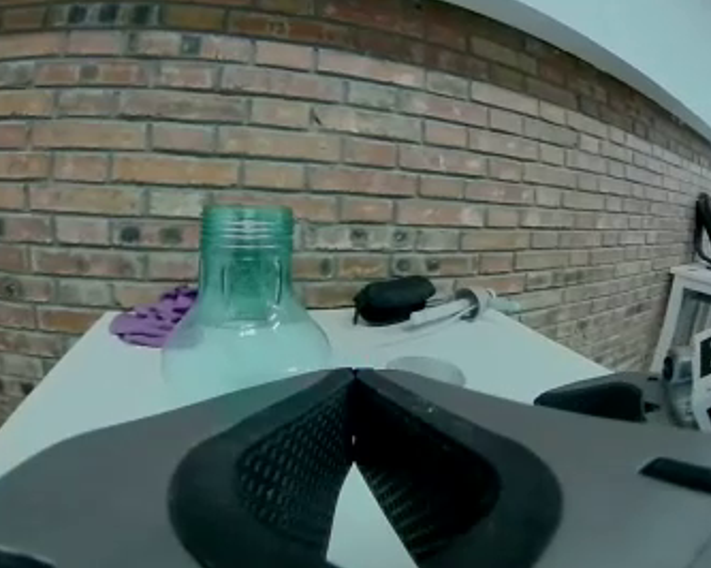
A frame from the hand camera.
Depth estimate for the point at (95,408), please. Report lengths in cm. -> 31.3 centimetres
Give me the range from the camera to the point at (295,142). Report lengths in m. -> 0.560 metres
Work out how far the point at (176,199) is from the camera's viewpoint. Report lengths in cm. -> 52.4 centimetres
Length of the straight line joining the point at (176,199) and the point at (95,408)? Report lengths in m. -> 0.367 metres
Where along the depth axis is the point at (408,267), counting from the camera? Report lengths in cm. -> 71.6 centimetres
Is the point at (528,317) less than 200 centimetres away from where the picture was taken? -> yes
